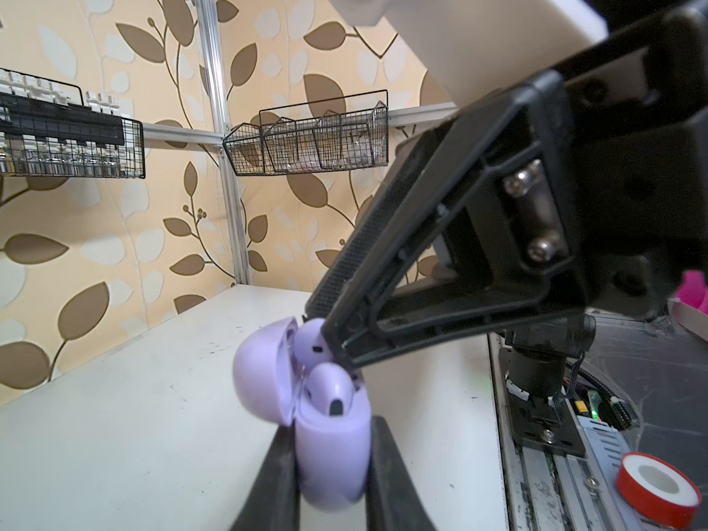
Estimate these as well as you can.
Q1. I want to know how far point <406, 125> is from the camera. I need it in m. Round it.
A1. 0.68 metres.

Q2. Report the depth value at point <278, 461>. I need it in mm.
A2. 72 millimetres.

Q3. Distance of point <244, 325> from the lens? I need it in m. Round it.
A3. 0.64 metres.

